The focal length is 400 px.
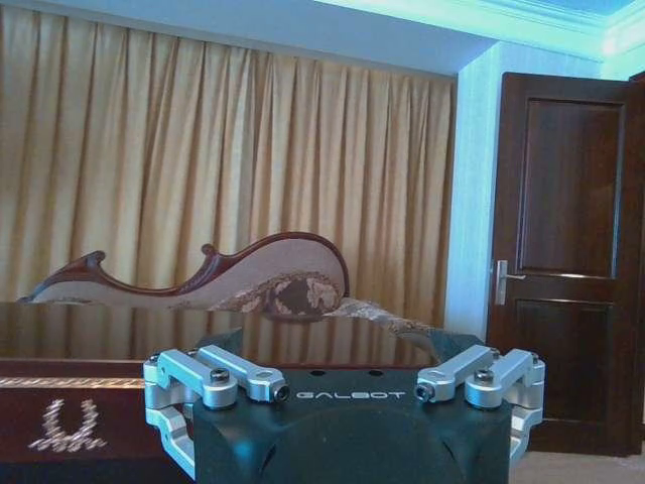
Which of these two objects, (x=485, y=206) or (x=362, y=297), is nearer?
(x=485, y=206)

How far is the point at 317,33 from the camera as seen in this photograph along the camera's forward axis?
234.9 centimetres

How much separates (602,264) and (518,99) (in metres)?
0.99

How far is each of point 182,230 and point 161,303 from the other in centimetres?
73.6

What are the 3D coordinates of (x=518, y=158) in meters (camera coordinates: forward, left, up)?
(2.098, -1.072, 0.459)

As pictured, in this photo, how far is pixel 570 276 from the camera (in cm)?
208.4

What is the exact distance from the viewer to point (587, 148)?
210.3cm

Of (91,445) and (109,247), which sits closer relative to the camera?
(91,445)

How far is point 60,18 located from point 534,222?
3.09 meters

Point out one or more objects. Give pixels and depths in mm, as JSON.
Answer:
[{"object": "table", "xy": [59, 338], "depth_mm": 661}]

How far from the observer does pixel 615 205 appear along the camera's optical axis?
2.10 metres

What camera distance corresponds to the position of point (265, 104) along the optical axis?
277.8cm

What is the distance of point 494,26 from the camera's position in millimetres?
2224

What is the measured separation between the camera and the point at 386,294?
2.95 meters

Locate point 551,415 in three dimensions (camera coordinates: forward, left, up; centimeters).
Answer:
(206.5, -123.5, -90.7)

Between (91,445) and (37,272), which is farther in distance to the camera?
(37,272)

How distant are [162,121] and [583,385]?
2.95 m

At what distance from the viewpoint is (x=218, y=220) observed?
267.2 cm
